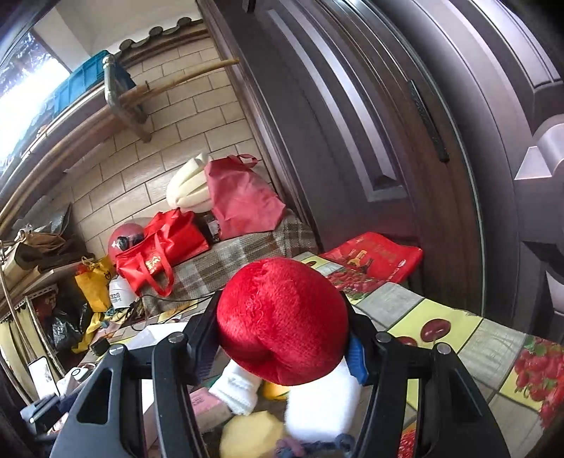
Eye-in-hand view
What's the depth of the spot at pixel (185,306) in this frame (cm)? 64.1 cm
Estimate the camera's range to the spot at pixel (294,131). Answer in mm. 777 mm
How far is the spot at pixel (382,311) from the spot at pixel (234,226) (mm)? 618 mm
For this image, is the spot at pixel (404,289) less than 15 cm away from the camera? no
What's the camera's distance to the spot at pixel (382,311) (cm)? 26.7 cm
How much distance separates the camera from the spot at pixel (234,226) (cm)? 78.3 cm
